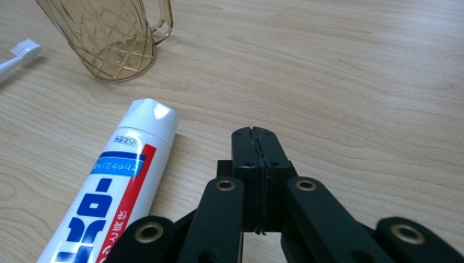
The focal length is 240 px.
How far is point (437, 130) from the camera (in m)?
0.181
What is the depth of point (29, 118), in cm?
20.9
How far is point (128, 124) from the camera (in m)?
0.152
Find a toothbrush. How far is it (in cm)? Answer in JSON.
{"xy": [26, 49], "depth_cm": 25.0}
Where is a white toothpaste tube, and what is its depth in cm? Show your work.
Pixel: (113, 199)
Edge pixels: (89, 176), (148, 211)
Span in the image = √((148 - 89)² + (211 - 176)²) = 69 px
True span ≈ 4.0 cm
Depth = focal length · true span / span in the image = 240 · 4.0 / 69 = 13.9 cm
